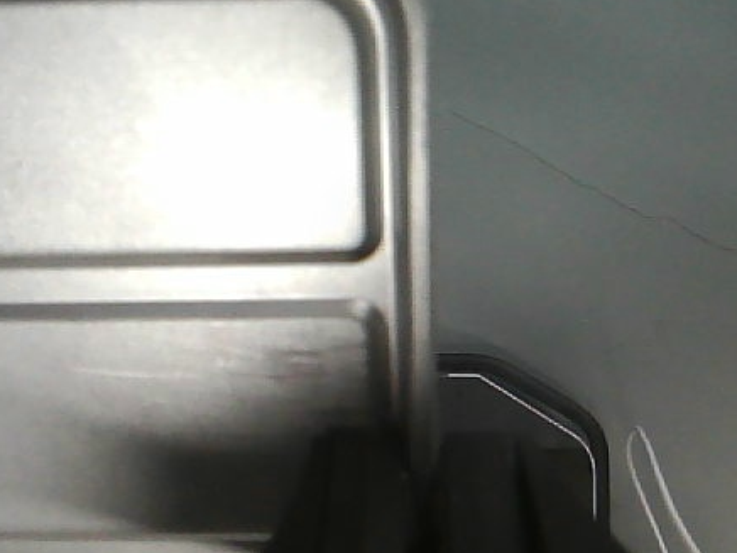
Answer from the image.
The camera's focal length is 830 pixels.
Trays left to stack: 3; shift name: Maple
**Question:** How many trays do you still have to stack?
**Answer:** 3 trays

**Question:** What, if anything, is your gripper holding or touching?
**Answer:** It appears to be at the right edge of the metal tray, with the rim between its fingers.

**Question:** Between the spot at <499, 520> and the spot at <183, 332>, what's closest to the camera?
**Answer:** the spot at <499, 520>

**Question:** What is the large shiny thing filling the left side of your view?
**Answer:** A silver metal tray with compartments

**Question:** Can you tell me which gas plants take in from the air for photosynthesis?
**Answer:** Carbon dioxide

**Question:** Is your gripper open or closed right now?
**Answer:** My gripper looks mostly closed, with its dark fingers close together.

**Question:** Let me know whether the spot seen at <719, 142> is farther from the camera than 69 inches. True or false?
**Answer:** false

**Question:** Work out how far the tray seen at <125, 142> is from the camera's viewpoint. Give it in inches.
**Answer:** approx. 4.6 inches

